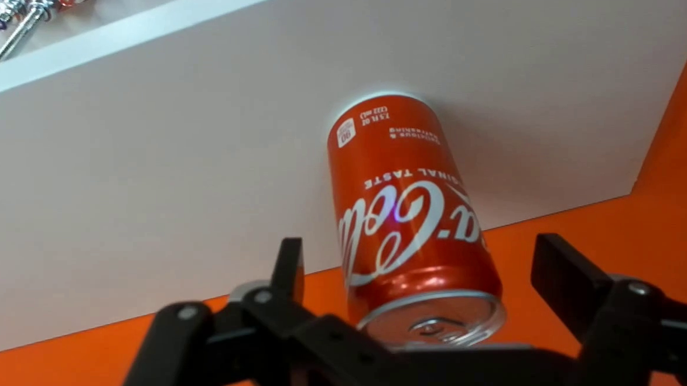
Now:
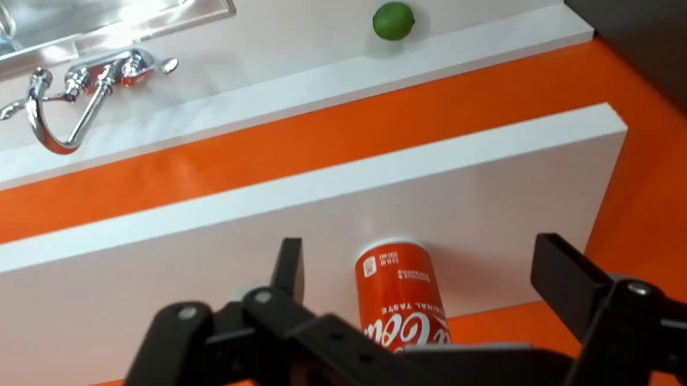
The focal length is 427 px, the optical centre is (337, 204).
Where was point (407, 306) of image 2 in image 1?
[406, 173]
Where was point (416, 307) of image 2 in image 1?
[420, 174]
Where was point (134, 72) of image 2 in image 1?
out of view
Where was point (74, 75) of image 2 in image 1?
[5, 0]
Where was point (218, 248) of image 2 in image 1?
[111, 117]
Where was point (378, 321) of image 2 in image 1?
[360, 201]
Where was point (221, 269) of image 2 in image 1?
[129, 157]
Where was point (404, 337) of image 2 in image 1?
[401, 217]
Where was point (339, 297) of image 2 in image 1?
[315, 203]
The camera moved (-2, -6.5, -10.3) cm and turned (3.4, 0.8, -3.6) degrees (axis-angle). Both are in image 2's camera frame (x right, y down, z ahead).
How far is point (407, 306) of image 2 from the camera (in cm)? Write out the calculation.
Same point in image 1: (406, 173)
Lens distortion: small
Corrected for the turn = (406, 173) rotated by (-3.4, -0.8, 3.6) degrees = (401, 203)
Shift in y = 203 - 306 = -103 px
Pixels from centre = 203 - 204 = -1 px
Depth = (focal length * move down - pixels from centre * move ahead) / shift = (427 * (-6.5) - (-1) * (-10.3)) / (-103) = (-2775.5 - 10.3) / (-103) = -2785.8 / (-103) = 27.0 cm
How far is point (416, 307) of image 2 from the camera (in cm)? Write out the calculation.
Same point in image 1: (420, 174)
Lens distortion: small
Corrected for the turn = (420, 174) rotated by (-3.4, -0.8, 3.6) degrees = (415, 204)
Shift in y = 204 - 307 = -103 px
Pixels from centre = 204 - 204 = 0 px
Depth = (focal length * move down - pixels from centre * move ahead) / shift = (427 * (-6.5) - 0 * (-10.3)) / (-103) = (-2775.5 - 0) / (-103) = -2775.5 / (-103) = 26.9 cm
